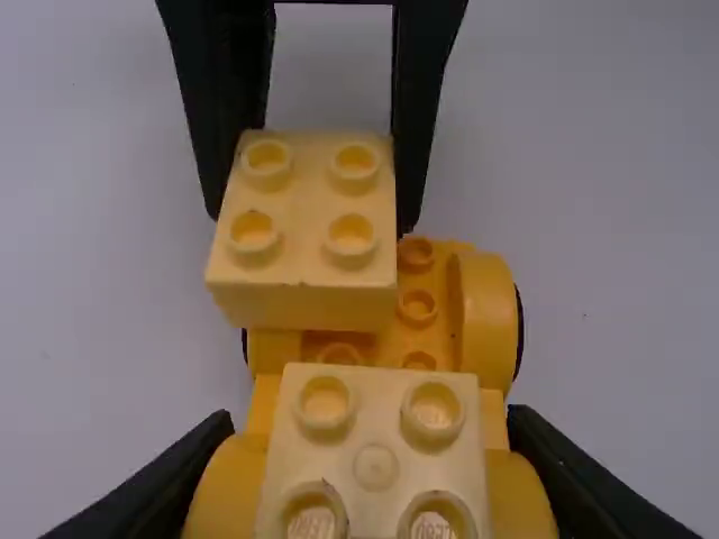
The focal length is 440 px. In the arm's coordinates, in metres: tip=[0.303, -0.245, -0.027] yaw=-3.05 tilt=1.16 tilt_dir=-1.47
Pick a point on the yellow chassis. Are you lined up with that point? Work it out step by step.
Yellow chassis: pixel (437, 326)
Going straight down, the gripper lands at: (371, 432)
Offset right in the image ≈ 0.015 m
Offset up in the image ≈ 0.019 m
Image right, in the arm's axes = (cos(yaw), sin(yaw)) = (cos(-3.05), sin(-3.05)) = (-0.996, -0.091)
Image up, in the arm's axes = (-sin(yaw), cos(yaw)) = (0.091, -0.996)
Move = offset right × image right + offset up × image up = 0.015 × (-0.996, -0.091) + 0.019 × (0.091, -0.996) = (-0.013, -0.020) m
Goal = tip + move = (0.303, -0.245) + (-0.013, -0.020) = (0.290, -0.265) m
Distance to move = √((-0.013)² + (-0.020)²) = 0.024 m
Lined up (within 0.02 m)? 0.024 ≥ 0.02, so no
